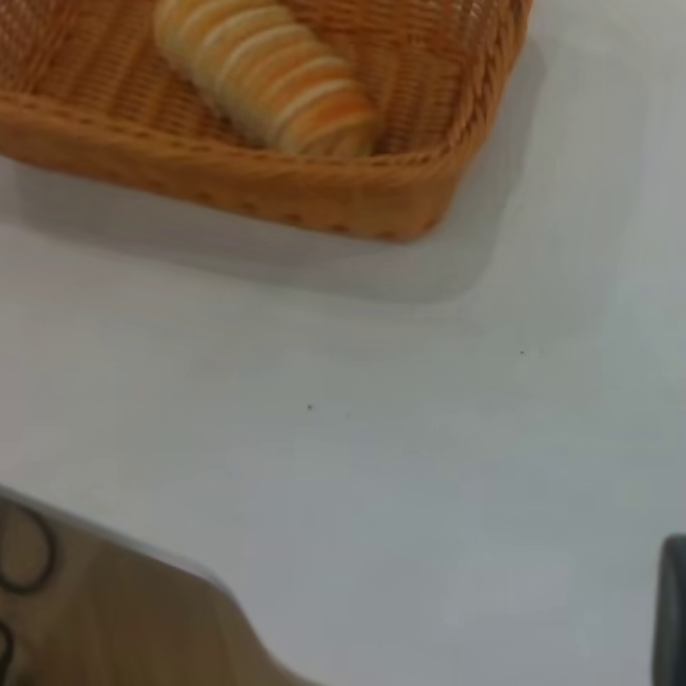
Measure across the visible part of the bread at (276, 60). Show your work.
Actual span ≈ 6.0 cm
Edge pixels: (227, 116), (306, 27)
Apparent span = √((306 − 227)² + (116 − 27)²) = 119 px
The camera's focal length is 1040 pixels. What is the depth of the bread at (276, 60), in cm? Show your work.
Depth = focal length × actual span / apparent span = 1040 × 6.0 / 119 = 52.4 cm
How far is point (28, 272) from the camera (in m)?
0.503
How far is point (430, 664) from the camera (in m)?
0.412
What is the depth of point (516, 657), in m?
0.414
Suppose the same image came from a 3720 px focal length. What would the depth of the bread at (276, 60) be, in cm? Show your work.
Depth = focal length × actual span / apparent span = 3720 × 6.0 / 119 = 187.6 cm
